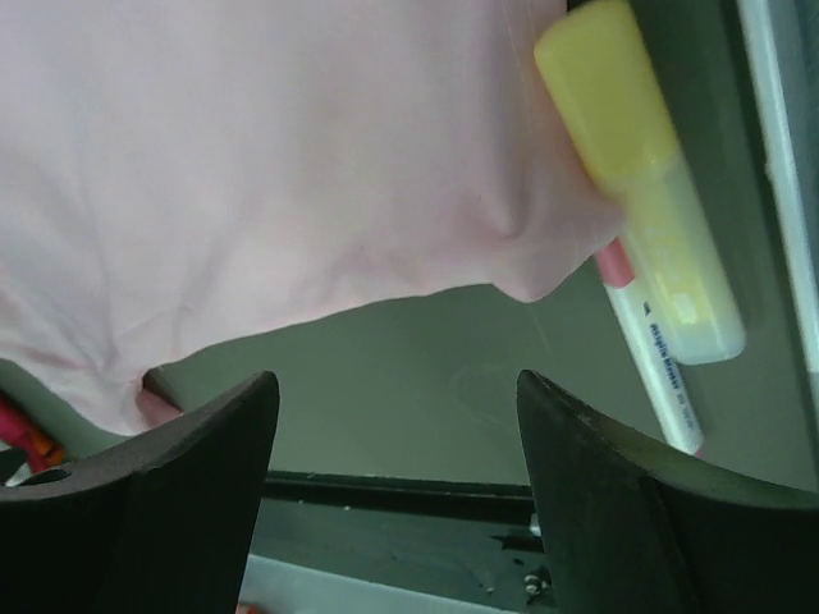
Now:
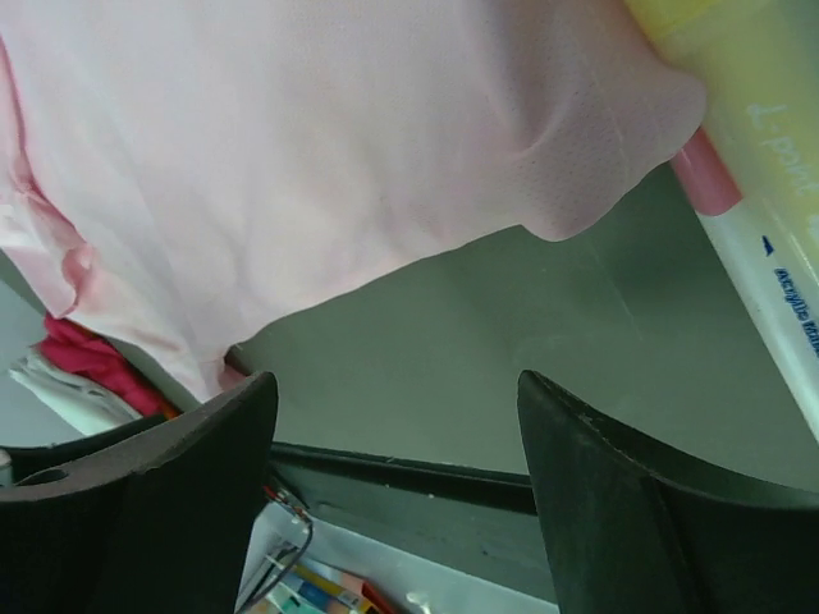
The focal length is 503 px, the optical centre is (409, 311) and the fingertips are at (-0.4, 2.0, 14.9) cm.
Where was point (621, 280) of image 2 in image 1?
[545, 326]
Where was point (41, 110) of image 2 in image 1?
out of view
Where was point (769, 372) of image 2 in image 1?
[639, 392]
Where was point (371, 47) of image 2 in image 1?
[380, 139]
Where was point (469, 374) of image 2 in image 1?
[407, 395]
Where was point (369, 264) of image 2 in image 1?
[335, 299]
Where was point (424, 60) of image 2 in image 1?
[425, 157]
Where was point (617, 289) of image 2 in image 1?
[541, 330]
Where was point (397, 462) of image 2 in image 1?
[316, 478]
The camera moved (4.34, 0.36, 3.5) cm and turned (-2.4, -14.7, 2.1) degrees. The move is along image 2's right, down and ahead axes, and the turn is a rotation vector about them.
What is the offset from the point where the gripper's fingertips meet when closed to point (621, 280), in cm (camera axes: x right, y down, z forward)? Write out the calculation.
In image 1: (545, 326)
Lens distortion: small
Corrected for the turn = (545, 326) rotated by (2.4, 14.7, -2.1) degrees = (697, 297)
Shift in x = 697 − 621 = 76 px
Pixels from centre = 697 − 409 = 288 px
Depth = (focal length × move right − pixels from centre × move ahead) ÷ shift = (503 × 4.34 − 288 × 3.5) ÷ 76 = (2183.02 − 1008) ÷ 76 = 1175.02 ÷ 76 = 15.5 cm
Right of the camera = (x − centre x) × depth ÷ focal length = (621 − 409) × 15.5 ÷ 503 = 6.5 cm
Down from the camera = (y − centre y) × depth ÷ focal length = (280 − 311) × 15.5 ÷ 503 = -1.0 cm
Offset = (right, down, depth) − fingertips = (6.5, -1.0, 15.5) − (-0.4, 2.0, 14.9) = (6.9, -3.0, 0.6) cm
Between the fingers? no
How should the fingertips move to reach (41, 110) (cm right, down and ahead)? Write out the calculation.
In image 1: out of view, so can't triangulate
Estimated depth ≈ 26.7 cm
Right of the camera ≈ -19.8 cm
Down from the camera ≈ -10.8 cm
Offset = (right, down, depth) − fingertips = (-19.8, -10.8, 26.7) − (-0.4, 2.0, 14.9) = (-19.4, -12.8, 11.8) cm
Between the fingers? no
